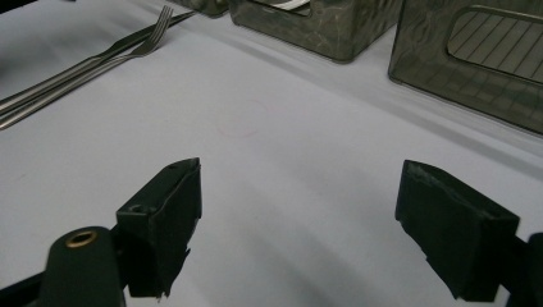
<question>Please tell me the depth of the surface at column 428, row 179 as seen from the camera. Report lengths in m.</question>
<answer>about 0.080 metres</answer>
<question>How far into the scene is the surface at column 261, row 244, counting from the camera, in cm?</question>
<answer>about 14.3 centimetres</answer>
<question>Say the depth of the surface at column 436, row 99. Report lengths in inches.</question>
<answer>about 7.5 inches</answer>
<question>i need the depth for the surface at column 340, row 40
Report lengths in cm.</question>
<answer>about 21.5 centimetres</answer>
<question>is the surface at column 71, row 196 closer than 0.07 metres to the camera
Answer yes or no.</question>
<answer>no</answer>
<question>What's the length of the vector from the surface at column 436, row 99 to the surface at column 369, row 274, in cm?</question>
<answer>about 13.1 centimetres</answer>
